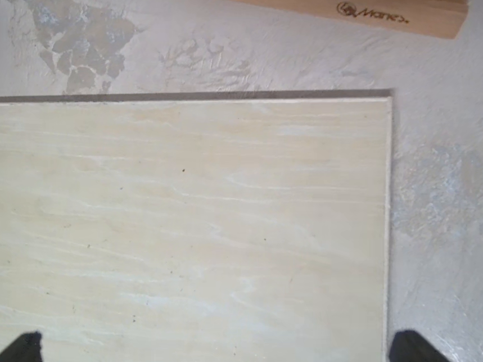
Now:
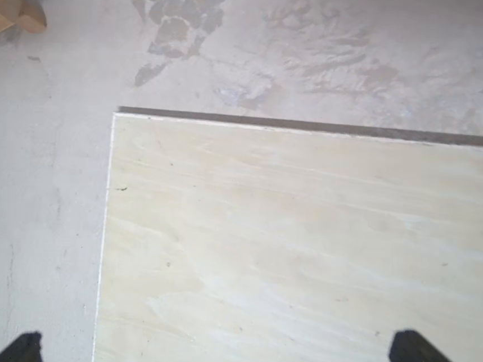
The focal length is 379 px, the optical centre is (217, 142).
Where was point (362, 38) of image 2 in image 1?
[244, 69]
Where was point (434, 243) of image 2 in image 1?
[324, 240]
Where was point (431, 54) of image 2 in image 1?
[301, 76]
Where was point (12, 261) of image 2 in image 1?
out of view
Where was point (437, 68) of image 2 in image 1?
[307, 89]
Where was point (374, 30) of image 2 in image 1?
[253, 61]
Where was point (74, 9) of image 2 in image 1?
out of view
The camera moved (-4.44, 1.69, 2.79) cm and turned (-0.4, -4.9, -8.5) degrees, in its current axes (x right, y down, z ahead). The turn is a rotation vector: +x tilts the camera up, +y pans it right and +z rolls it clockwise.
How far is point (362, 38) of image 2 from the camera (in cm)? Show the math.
Match in image 1: (244, 69)
Lens distortion: small, but non-square pixels can throw off triangulation
Depth ≈ 25.2 cm
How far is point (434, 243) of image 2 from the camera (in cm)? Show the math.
Match in image 1: (324, 240)
Lens distortion: small, but non-square pixels can throw off triangulation
Depth ≈ 22.9 cm
